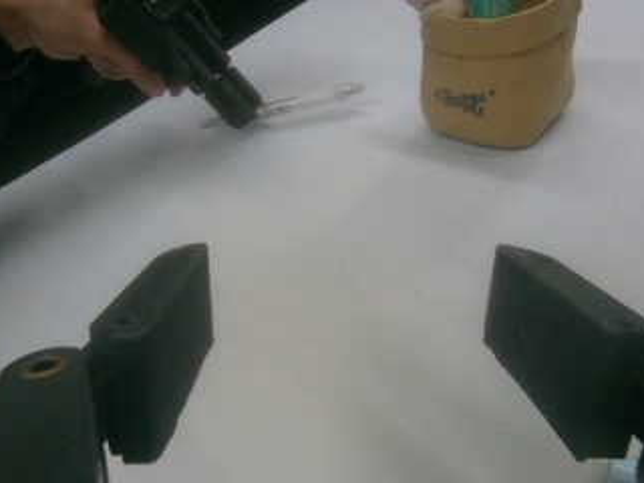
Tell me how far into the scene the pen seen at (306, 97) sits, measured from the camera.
0.356 metres or so.

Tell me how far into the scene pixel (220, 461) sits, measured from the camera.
0.173 metres or so.

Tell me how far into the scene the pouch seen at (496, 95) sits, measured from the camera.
0.233 metres or so.

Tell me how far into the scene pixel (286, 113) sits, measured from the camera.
0.373 metres or so.

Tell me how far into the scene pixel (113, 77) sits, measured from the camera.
0.339 metres or so.

